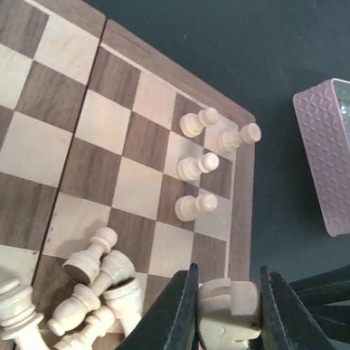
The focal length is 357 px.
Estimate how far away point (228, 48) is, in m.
0.347
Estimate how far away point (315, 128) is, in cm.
39.5
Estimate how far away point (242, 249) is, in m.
0.256
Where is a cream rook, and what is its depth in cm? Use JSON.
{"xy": [228, 304], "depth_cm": 7.2}
